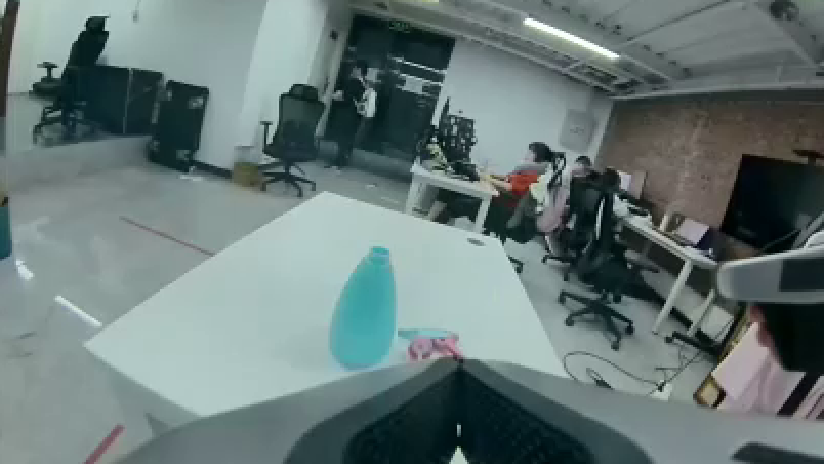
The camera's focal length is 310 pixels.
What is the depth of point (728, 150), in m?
2.572
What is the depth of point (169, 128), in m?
2.559
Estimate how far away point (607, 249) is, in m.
2.115
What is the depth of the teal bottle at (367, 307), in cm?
35.9
